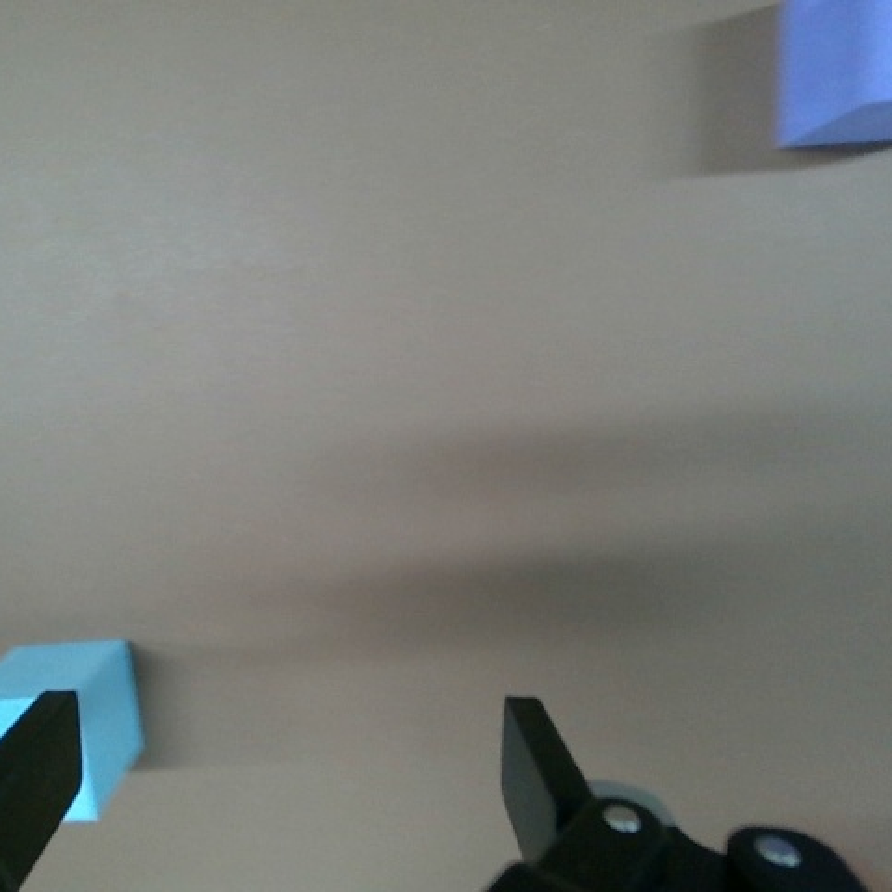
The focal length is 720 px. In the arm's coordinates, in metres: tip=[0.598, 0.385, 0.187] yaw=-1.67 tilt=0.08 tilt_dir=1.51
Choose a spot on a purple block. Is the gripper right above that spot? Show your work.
Purple block: pixel (857, 71)
Spot straight below the gripper: (350, 524)
Offset right in the picture ≈ 0.191 m
Offset up in the picture ≈ 0.181 m
Picture right, in the arm's axes = (cos(yaw), sin(yaw)) = (cos(-1.67), sin(-1.67)) = (-0.099, -0.995)
Picture up, in the arm's axes = (-sin(yaw), cos(yaw)) = (0.995, -0.099)
Move = offset right × picture right + offset up × picture up = 0.191 × (-0.099, -0.995) + 0.181 × (0.995, -0.099) = (0.161, -0.208) m
Target = tip + move = (0.598, 0.385) + (0.161, -0.208) = (0.759, 0.177) m
Distance to move = √(0.161² + (-0.208)²) = 0.263 m
Lined up (within 0.02 m)? 0.263 ≥ 0.02, so no
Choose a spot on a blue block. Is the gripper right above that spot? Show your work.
Blue block: pixel (110, 712)
Spot straight below the gripper: (350, 524)
Offset right in the picture ≈ -0.116 m
Offset up in the picture ≈ -0.087 m
Picture right, in the arm's axes = (cos(yaw), sin(yaw)) = (cos(-1.67), sin(-1.67)) = (-0.099, -0.995)
Picture up, in the arm's axes = (-sin(yaw), cos(yaw)) = (0.995, -0.099)
Move = offset right × picture right + offset up × picture up = -0.116 × (-0.099, -0.995) + (-0.087) × (0.995, -0.099) = (-0.075, 0.124) m
Target = tip + move = (0.598, 0.385) + (-0.075, 0.124) = (0.523, 0.509) m
Distance to move = √((-0.075)² + 0.124²) = 0.145 m
Lined up (within 0.02 m)? 0.145 ≥ 0.02, so no
